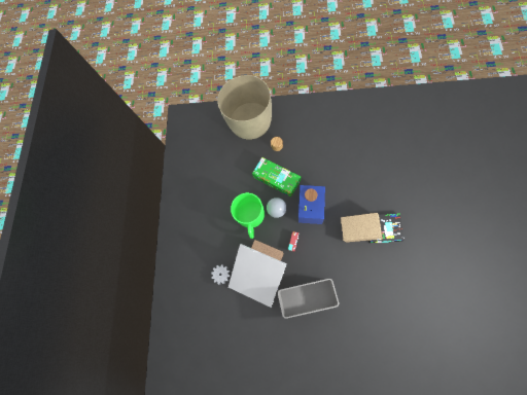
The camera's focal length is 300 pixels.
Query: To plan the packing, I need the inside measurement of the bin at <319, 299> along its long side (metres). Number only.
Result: 0.135
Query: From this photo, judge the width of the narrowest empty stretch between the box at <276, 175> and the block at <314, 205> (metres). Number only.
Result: 0.016
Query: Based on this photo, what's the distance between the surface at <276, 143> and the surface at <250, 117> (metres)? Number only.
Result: 0.140
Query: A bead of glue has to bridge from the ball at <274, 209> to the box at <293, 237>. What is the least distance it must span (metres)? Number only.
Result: 0.053
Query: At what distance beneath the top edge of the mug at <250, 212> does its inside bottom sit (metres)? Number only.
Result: 0.072
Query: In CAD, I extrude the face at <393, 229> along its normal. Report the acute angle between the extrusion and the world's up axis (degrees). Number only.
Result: 0
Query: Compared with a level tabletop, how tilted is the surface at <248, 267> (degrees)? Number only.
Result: 36
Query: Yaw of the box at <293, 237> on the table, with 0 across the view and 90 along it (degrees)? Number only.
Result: 75
